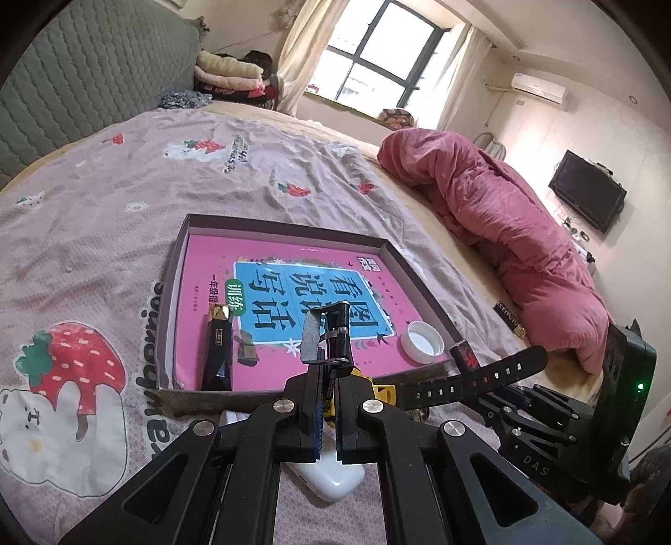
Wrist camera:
Which is nearer in depth, the surface at (347, 107) or the surface at (167, 435)? Reply in plain English.
Answer:
the surface at (167, 435)
What's the z-distance of the surface at (490, 442) from the camera? Reply in plain English.
Answer:
Roughly 21.5 cm from the viewpoint.
Could you estimate how far the surface at (274, 180) is from the camera? Reply in plain English.
Answer:
Roughly 49.4 cm.
For this image, determine the depth of the surface at (375, 347). Reply in plain English.
Answer:
Maybe 26.3 cm.
